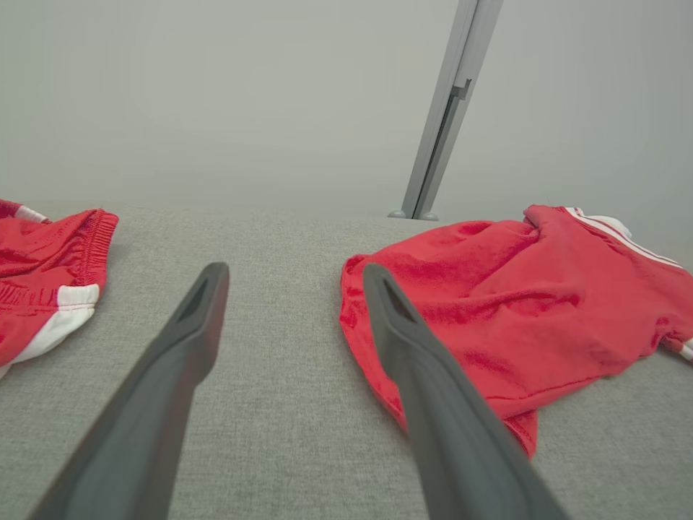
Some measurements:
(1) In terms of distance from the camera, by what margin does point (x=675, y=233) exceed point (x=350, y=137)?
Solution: Along the depth axis, point (x=675, y=233) lies beyond point (x=350, y=137) by 0.202 m.
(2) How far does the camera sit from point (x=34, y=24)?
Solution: Seen from the camera, point (x=34, y=24) lies at a depth of 0.475 m.
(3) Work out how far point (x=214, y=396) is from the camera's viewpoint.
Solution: The distance from the camera to point (x=214, y=396) is 0.191 m.
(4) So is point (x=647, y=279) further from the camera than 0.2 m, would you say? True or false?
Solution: True.
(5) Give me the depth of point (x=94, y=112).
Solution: The range from the camera to point (x=94, y=112) is 0.561 m.
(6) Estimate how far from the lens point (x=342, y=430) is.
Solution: The camera is separated from point (x=342, y=430) by 0.191 m.
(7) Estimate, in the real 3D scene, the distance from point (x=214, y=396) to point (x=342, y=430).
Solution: A straight line from point (x=214, y=396) to point (x=342, y=430) would be 0.073 m long.
